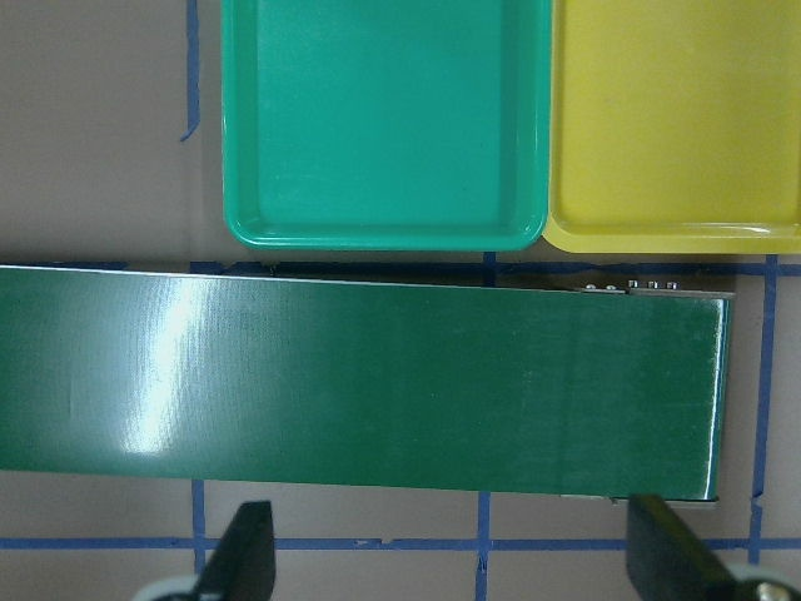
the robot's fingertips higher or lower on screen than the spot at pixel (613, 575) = higher
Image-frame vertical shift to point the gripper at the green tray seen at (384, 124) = up
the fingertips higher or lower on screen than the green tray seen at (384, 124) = lower
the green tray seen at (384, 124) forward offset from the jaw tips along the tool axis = 329 millimeters
